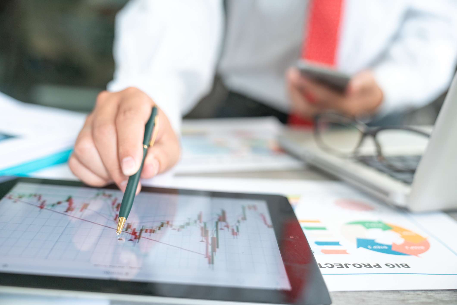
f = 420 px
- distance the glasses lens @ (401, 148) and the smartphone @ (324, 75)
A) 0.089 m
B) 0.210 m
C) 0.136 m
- C) 0.136 m
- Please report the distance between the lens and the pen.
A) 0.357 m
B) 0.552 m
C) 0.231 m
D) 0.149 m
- A) 0.357 m
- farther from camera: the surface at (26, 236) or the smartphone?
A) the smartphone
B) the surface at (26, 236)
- A) the smartphone
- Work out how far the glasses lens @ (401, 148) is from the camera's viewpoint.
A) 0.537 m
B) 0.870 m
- A) 0.537 m
